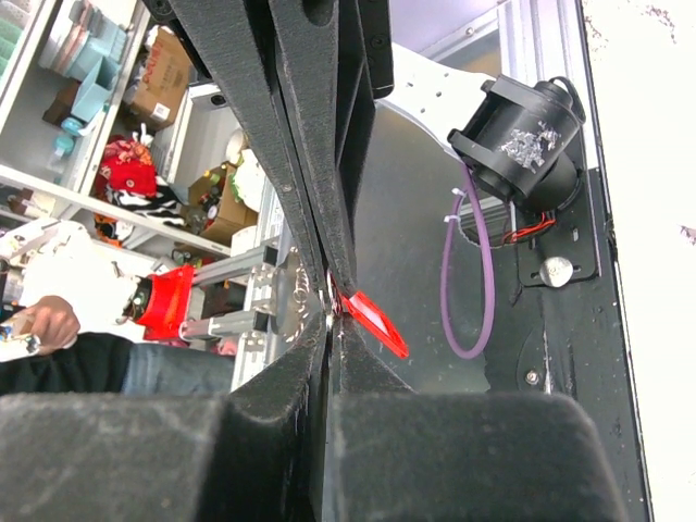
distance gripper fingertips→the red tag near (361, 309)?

Around 0.011m

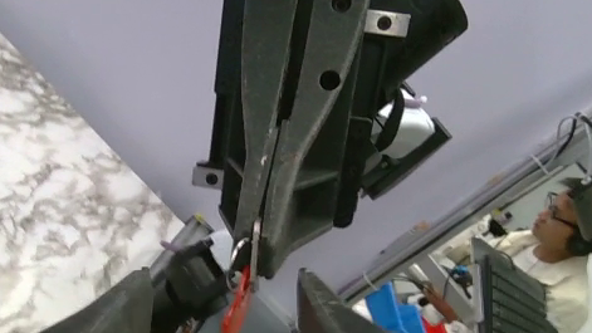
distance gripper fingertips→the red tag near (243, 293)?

Around 0.007m

